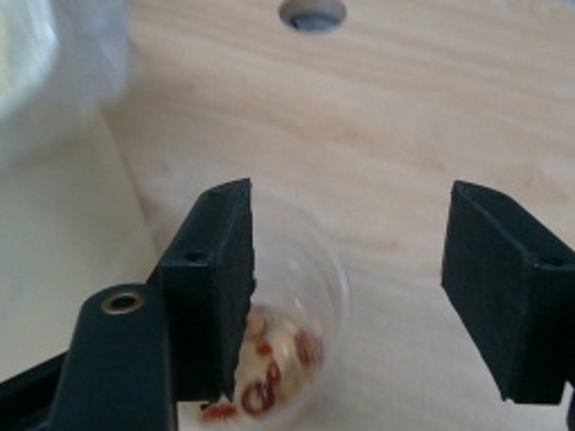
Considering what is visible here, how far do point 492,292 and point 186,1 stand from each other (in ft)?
1.150

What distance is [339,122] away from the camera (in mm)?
295

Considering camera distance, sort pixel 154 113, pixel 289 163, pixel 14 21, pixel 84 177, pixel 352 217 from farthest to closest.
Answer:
pixel 154 113
pixel 289 163
pixel 352 217
pixel 84 177
pixel 14 21

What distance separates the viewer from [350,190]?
269 millimetres

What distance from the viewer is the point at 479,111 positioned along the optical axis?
29.6 cm

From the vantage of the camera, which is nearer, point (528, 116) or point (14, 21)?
point (14, 21)

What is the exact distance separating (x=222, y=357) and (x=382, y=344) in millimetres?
160

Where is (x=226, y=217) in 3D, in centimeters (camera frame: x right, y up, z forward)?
(-1.1, 0.0, 8.8)

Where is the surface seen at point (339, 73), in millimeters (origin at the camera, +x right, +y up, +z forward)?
(34, 93, 318)

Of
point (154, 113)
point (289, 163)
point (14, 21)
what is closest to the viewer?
point (14, 21)

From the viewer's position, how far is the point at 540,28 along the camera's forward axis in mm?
337

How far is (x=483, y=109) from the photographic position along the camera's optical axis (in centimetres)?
29.7

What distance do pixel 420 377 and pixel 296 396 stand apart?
0.055 m

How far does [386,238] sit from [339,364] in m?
0.069

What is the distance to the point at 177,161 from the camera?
0.284 metres

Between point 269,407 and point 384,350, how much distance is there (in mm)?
56

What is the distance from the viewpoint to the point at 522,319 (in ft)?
0.242

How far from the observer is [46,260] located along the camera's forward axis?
162 mm

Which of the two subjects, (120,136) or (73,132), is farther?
(120,136)

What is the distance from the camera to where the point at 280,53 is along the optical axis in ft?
1.085

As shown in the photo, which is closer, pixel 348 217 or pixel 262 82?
pixel 348 217

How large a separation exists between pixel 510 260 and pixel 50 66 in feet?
0.358

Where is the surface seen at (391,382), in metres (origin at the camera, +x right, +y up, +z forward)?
(0.046, -0.073, 0.215)
